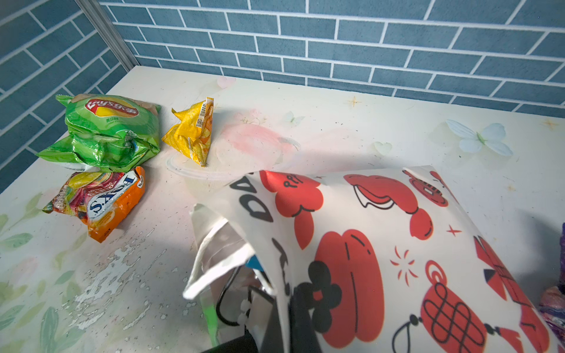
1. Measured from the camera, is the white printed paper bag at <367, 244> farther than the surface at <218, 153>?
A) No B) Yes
A
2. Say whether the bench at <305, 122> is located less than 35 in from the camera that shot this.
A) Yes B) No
A
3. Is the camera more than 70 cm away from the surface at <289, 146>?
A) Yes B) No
B
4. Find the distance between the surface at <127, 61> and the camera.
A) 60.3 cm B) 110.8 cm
A
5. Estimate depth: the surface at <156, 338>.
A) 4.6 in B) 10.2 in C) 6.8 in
B
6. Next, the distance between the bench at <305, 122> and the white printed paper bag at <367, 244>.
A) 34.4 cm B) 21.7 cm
A
